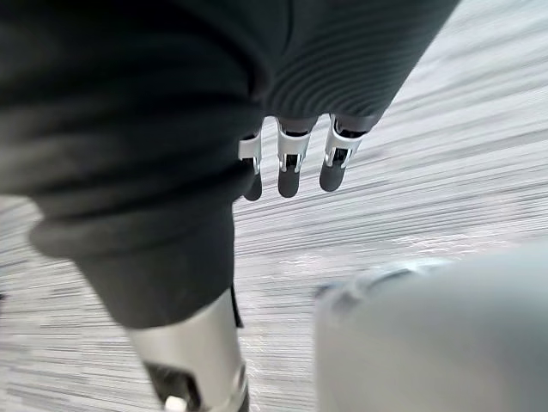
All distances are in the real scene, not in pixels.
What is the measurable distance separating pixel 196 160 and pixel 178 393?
0.192 ft

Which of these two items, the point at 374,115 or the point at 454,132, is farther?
the point at 454,132

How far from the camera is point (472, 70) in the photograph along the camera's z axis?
49.9 centimetres

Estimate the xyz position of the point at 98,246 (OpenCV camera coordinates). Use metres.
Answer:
(-0.034, 0.008, 0.049)

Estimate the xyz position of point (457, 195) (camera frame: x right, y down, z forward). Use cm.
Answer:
(31.8, -1.7, 46.0)

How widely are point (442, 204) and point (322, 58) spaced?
494 millimetres

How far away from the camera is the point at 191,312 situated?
0.197ft

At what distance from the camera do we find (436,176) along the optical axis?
0.48 m

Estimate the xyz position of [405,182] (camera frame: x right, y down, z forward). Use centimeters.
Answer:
(24.9, -4.3, 50.0)

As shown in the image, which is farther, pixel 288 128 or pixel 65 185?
pixel 288 128

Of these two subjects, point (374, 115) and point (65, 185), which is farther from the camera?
point (374, 115)

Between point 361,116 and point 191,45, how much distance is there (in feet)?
0.26

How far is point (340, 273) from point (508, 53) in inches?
19.79

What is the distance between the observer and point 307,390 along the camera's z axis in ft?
1.59

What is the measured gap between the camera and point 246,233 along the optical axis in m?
0.62

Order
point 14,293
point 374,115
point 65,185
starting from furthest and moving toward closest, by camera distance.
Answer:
point 14,293 → point 374,115 → point 65,185

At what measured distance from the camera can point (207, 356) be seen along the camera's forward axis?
0.212 ft

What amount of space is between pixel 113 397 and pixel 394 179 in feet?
2.94

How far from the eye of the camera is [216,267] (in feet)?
0.21

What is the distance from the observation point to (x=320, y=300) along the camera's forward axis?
512mm

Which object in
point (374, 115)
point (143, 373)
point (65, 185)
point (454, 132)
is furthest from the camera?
point (143, 373)

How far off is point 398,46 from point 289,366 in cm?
56.9

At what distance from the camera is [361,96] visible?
8.7 centimetres
